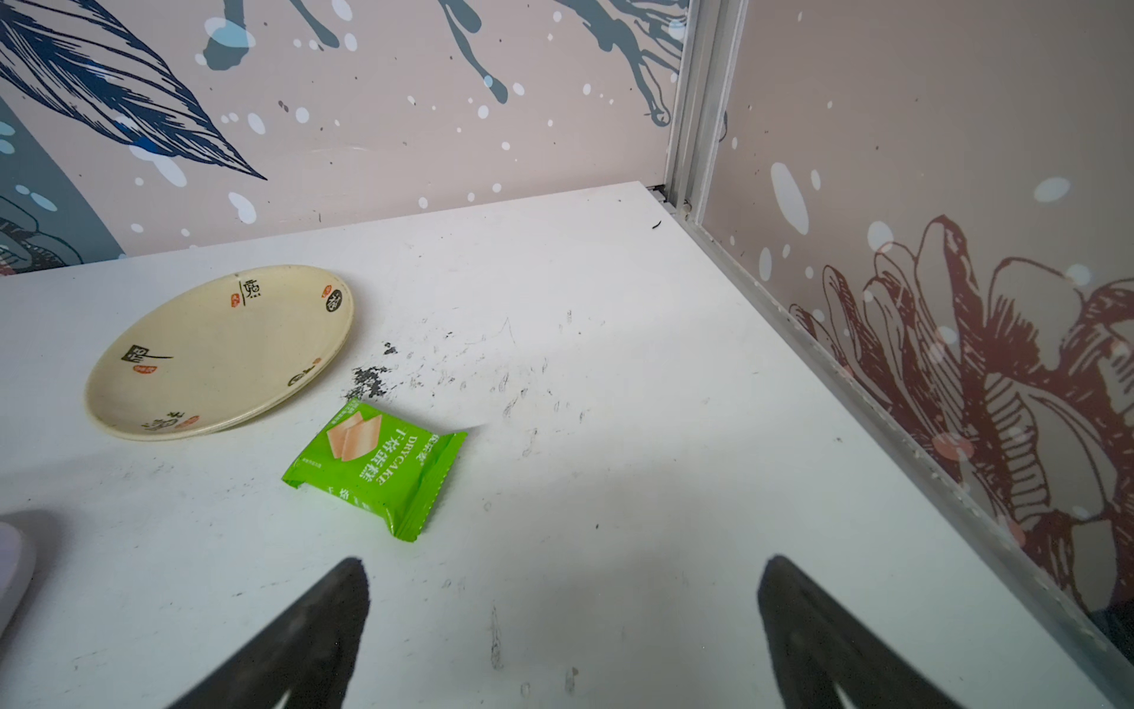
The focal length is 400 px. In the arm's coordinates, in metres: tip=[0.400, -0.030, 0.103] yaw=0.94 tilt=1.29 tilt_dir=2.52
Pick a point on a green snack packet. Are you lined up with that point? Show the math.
Green snack packet: pixel (372, 459)
Going straight down, the gripper lands at: (568, 666)
Error right in the image ≈ -0.097 m
Error up in the image ≈ 0.077 m
Image right, in the arm's axes = (cos(yaw), sin(yaw)) = (cos(0.94), sin(0.94)) = (0.590, 0.808)
Image up, in the arm's axes = (-sin(yaw), cos(yaw)) = (-0.808, 0.590)
Move = error right × image right + error up × image up = -0.097 × (0.590, 0.808) + 0.077 × (-0.808, 0.590) = (-0.119, -0.033) m
New position = tip + move = (0.400, -0.030) + (-0.119, -0.033) = (0.281, -0.063) m
Distance to move = √((-0.119)² + (-0.033)²) = 0.123 m
Lined up (within 0.02 m)? 0.123 ≥ 0.02, so no
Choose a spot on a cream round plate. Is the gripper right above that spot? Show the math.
Cream round plate: pixel (230, 348)
Going straight down, the gripper lands at: (568, 666)
Error right in the image ≈ -0.233 m
Error up in the image ≈ 0.168 m
Image right, in the arm's axes = (cos(yaw), sin(yaw)) = (cos(0.94), sin(0.94)) = (0.590, 0.808)
Image up, in the arm's axes = (-sin(yaw), cos(yaw)) = (-0.808, 0.590)
Move = error right × image right + error up × image up = -0.233 × (0.590, 0.808) + 0.168 × (-0.808, 0.590) = (-0.273, -0.089) m
New position = tip + move = (0.400, -0.030) + (-0.273, -0.089) = (0.127, -0.119) m
Distance to move = √((-0.273)² + (-0.089)²) = 0.287 m
Lined up (within 0.02 m)? 0.287 ≥ 0.02, so no
